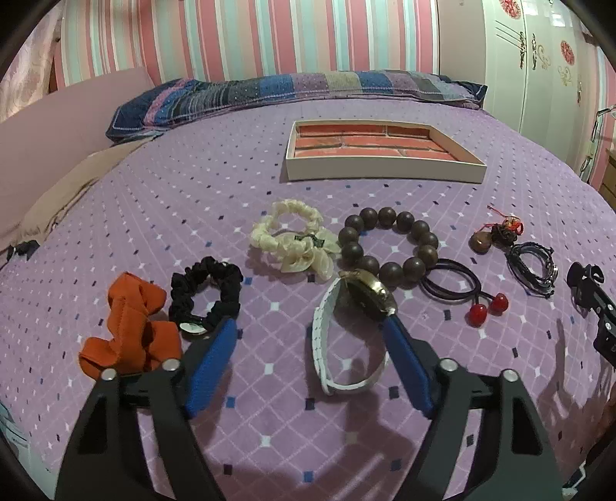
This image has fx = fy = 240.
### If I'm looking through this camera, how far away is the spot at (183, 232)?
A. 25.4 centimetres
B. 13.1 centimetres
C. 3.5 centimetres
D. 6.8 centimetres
A. 25.4 centimetres

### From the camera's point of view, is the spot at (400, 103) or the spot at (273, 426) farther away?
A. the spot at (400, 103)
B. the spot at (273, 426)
A. the spot at (400, 103)

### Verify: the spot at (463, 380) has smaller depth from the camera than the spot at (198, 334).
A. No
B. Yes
B. Yes

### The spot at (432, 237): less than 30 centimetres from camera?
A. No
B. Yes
B. Yes

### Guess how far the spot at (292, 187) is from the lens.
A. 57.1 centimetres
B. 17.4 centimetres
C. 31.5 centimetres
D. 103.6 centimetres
C. 31.5 centimetres

